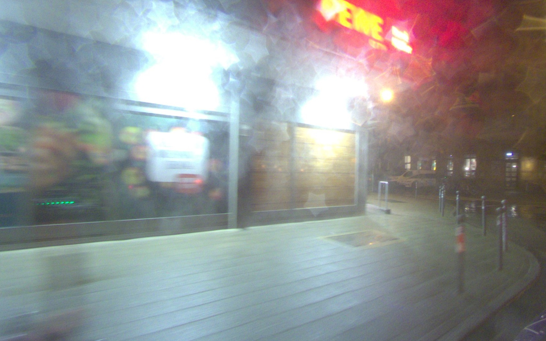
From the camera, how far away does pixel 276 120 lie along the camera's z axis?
25.7ft

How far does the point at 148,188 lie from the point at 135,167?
0.45 m

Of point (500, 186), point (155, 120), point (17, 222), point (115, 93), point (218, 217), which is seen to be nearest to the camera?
point (17, 222)

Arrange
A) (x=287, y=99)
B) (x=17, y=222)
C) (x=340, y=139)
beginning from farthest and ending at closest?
(x=340, y=139) > (x=287, y=99) > (x=17, y=222)

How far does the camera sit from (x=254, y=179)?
747cm

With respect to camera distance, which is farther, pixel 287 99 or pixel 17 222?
pixel 287 99

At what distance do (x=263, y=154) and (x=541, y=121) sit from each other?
32.4 m

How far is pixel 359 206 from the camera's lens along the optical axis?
9555 mm

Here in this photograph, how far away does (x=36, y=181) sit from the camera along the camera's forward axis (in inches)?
204

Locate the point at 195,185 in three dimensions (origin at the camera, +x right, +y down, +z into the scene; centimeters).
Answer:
(-160, 30, 671)

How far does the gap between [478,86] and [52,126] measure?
36.6 metres

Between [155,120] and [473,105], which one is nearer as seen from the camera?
[155,120]

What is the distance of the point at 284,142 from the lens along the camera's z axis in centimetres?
800

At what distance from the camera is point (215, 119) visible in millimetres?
6932

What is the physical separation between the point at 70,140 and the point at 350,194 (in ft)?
23.0

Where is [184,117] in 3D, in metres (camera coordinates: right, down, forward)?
(-1.78, -1.04, 6.53)

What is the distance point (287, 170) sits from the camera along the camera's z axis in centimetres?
806

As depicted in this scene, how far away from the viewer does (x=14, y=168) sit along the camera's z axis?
5.01 meters

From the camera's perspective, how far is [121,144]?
5.91 meters

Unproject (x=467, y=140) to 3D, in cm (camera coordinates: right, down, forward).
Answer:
(2001, -301, 3315)

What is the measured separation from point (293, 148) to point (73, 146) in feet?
15.4

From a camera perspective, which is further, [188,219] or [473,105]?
[473,105]

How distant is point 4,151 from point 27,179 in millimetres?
508
